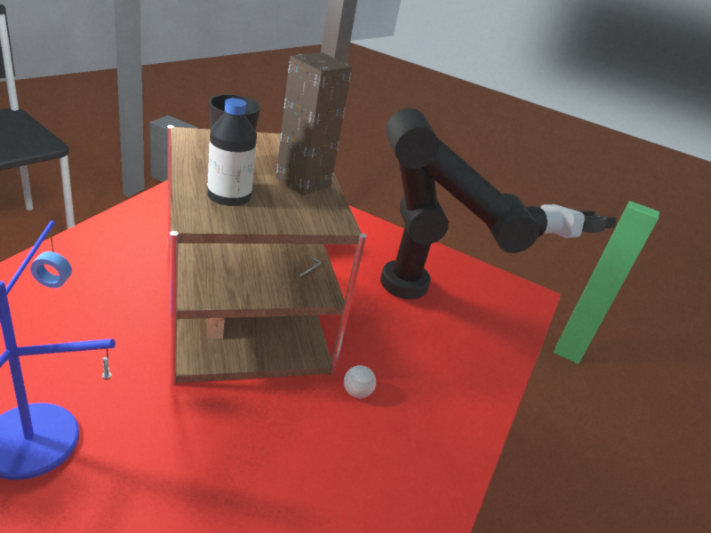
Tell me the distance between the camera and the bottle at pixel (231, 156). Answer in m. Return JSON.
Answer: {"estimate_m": 0.886}
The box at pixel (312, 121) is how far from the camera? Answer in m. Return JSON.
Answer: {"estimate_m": 0.928}
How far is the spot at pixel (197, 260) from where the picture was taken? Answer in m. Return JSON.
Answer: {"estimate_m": 1.045}
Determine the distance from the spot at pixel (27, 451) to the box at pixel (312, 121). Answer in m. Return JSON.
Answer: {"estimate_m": 0.634}
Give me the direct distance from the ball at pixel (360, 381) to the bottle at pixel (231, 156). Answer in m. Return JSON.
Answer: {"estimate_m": 0.434}
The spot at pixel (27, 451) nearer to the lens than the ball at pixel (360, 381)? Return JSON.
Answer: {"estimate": true}
